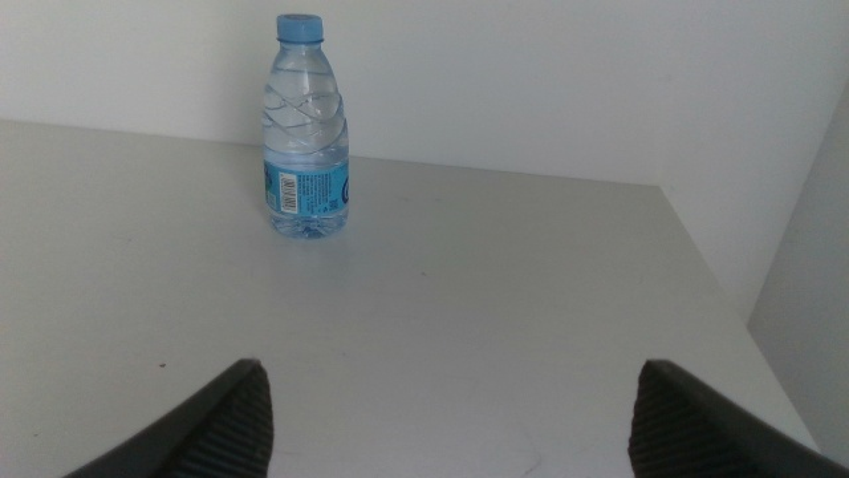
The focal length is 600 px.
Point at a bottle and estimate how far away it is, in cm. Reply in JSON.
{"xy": [305, 125], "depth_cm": 45.2}
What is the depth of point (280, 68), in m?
0.441
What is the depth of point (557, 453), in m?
0.315
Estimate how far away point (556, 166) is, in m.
0.650
